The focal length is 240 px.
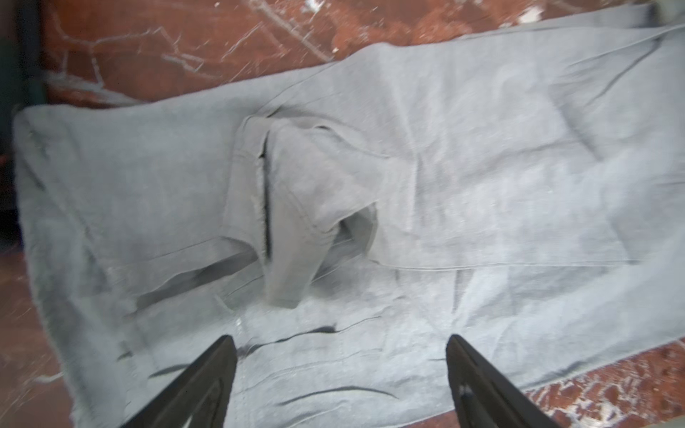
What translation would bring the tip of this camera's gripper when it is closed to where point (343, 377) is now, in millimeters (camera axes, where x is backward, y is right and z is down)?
(-72, 2, 55)

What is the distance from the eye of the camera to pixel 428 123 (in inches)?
6.87

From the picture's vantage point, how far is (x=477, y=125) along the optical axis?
0.18 m

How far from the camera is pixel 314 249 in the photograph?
103mm

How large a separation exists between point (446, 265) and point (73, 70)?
10.72 inches

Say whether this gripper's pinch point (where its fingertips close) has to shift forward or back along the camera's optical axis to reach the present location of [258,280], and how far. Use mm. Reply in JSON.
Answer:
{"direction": "forward", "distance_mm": 58}

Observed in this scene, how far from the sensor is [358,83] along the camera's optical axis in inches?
6.65

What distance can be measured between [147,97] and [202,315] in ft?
0.45

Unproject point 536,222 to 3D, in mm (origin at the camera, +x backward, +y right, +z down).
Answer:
(-170, 138, 6)

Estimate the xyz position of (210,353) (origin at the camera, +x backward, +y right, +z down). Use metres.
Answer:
(-0.082, -0.044, 0.045)

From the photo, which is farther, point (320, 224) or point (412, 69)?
point (412, 69)

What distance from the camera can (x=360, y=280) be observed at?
16.4 centimetres

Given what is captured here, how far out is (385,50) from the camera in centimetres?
16.8

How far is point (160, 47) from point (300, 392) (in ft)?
0.77

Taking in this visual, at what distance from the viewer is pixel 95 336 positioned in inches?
5.22

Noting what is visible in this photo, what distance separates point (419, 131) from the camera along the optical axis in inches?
6.84

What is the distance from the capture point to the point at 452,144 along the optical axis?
175mm

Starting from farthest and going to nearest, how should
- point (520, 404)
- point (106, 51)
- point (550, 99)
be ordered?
point (550, 99), point (106, 51), point (520, 404)

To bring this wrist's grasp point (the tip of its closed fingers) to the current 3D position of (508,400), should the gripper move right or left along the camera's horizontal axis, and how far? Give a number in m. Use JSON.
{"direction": "right", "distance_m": 0.044}

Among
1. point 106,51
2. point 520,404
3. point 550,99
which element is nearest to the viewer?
point 520,404

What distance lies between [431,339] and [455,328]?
0.062 feet

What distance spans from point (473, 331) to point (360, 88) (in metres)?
0.18

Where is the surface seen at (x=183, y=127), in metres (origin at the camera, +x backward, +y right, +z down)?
(-0.149, -0.098, -0.049)

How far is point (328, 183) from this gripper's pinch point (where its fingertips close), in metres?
0.06

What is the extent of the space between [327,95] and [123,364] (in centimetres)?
19.5

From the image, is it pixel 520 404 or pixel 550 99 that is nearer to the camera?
pixel 520 404
